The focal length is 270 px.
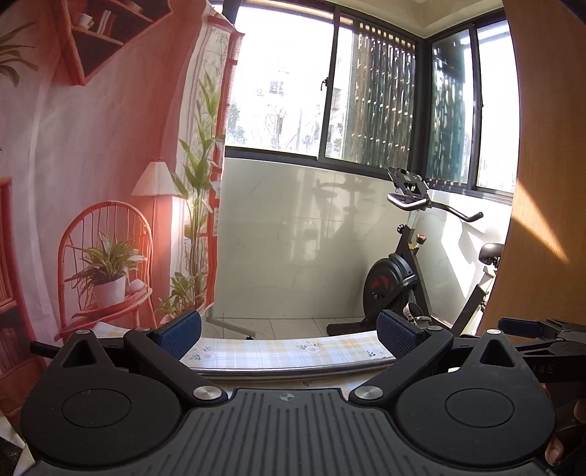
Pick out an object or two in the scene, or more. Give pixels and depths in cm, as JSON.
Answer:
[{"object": "exercise bike", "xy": [410, 271], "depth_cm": 130.1}, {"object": "desk", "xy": [279, 349], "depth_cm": 65.9}]

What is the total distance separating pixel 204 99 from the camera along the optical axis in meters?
1.01

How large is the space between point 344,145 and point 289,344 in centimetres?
145.4

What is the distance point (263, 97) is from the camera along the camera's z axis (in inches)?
58.54

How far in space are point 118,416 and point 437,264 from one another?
5.445 feet

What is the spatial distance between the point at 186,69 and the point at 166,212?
56.5cm

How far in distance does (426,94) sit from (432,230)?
1074 mm

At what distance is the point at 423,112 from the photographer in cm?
167.0

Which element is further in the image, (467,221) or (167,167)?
(467,221)

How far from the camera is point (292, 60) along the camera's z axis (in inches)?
57.07

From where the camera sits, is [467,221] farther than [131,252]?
Yes

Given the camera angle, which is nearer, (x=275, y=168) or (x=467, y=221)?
(x=467, y=221)

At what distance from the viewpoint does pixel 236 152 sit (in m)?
1.49

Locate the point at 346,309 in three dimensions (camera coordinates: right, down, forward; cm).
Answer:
(41.0, 42.7, 184.8)

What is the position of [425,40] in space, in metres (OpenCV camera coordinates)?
(1.112, -1.677, 1.518)

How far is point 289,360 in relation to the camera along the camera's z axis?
617 millimetres

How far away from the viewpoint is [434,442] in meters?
0.04

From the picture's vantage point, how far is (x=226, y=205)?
1.48 meters
